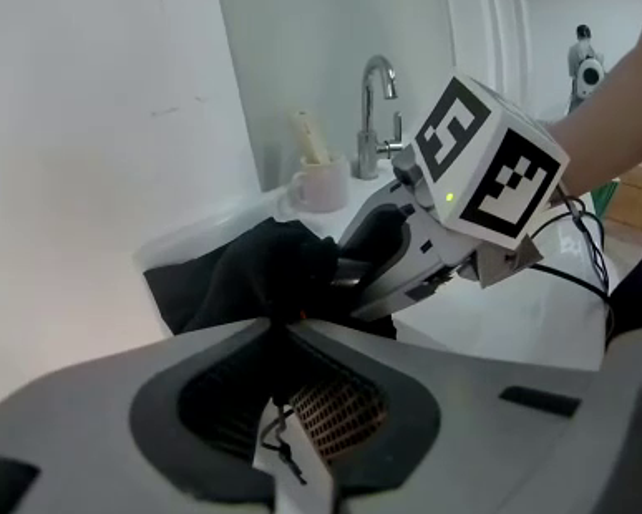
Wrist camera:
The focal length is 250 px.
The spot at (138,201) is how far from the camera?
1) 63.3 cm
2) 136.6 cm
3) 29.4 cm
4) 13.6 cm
3) 29.4 cm

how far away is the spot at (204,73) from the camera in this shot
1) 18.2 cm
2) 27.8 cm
2) 27.8 cm

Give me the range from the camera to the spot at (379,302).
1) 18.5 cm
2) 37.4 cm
1) 18.5 cm

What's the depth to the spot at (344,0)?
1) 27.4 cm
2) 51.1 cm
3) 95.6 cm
2) 51.1 cm

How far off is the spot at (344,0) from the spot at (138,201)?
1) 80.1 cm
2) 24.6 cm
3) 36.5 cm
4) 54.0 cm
1) 80.1 cm

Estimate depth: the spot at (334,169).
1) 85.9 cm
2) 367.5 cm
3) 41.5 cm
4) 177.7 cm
3) 41.5 cm

